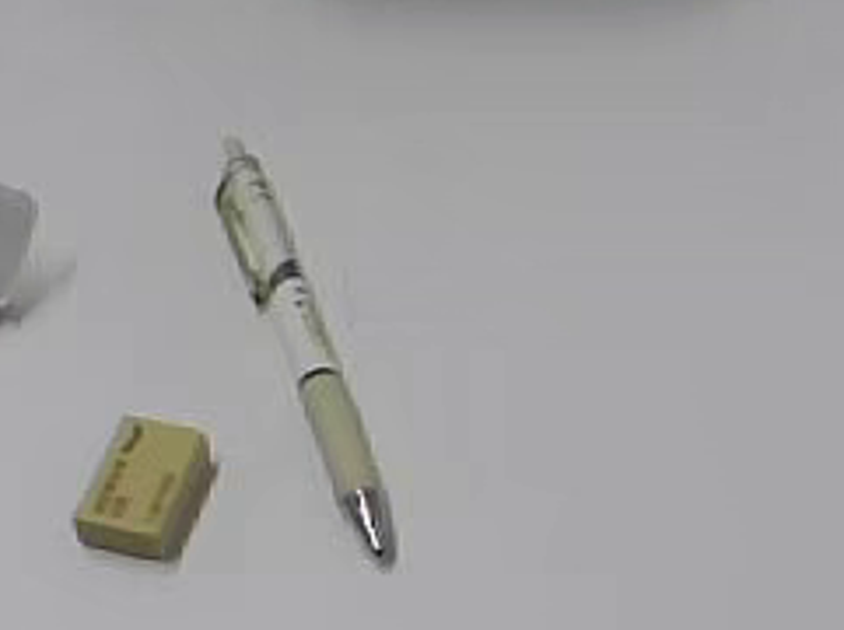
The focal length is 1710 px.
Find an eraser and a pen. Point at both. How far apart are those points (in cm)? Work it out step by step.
Eraser: at (141, 509), depth: about 39.7 cm
Pen: at (250, 211), depth: about 46.2 cm
Offset in the image plane: about 7.9 cm
Depth offset = 46.2 - 39.7 = 6.5 cm
Distance = sqrt(offset in the image plane^2 + depth offset^2) = sqrt(7.9^2 + 6.5^2) = 10.2 cm
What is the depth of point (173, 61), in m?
0.51
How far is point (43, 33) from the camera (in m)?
0.52
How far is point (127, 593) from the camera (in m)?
0.40
